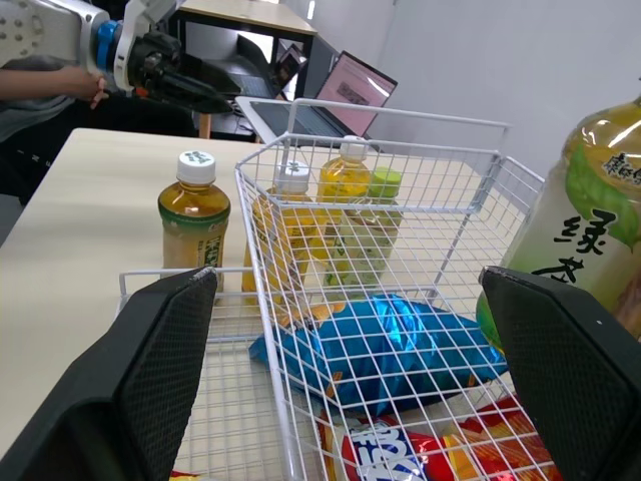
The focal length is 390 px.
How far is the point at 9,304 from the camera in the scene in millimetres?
341

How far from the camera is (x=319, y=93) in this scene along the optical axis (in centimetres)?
127.8

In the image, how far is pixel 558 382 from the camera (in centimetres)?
7.2

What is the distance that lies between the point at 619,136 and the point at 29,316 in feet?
1.39

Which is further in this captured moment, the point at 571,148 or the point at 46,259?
the point at 46,259

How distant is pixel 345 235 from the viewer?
0.36 metres

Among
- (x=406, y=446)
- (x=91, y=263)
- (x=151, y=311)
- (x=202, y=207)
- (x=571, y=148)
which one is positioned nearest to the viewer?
(x=151, y=311)

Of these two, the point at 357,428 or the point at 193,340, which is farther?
the point at 357,428

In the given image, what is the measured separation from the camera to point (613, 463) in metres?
0.06

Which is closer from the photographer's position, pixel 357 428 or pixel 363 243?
pixel 357 428

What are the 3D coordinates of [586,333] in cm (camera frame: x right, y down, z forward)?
(4.5, 1.6, 6.6)

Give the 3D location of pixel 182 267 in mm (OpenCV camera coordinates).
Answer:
(-121, 22, 340)

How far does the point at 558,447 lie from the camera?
73 mm

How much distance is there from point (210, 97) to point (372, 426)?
32.0cm

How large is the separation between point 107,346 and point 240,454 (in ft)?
0.82

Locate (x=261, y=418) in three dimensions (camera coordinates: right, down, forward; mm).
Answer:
(-46, 134, 296)

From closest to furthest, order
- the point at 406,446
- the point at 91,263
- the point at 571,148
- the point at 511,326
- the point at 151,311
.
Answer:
the point at 151,311, the point at 511,326, the point at 571,148, the point at 406,446, the point at 91,263

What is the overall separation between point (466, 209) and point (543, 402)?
10.73 inches

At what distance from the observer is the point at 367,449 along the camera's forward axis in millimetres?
220

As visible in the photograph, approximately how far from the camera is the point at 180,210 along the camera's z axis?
316 millimetres

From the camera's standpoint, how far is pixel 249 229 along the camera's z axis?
7.98 inches

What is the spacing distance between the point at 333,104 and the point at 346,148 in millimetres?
140

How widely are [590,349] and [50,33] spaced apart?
1.489ft
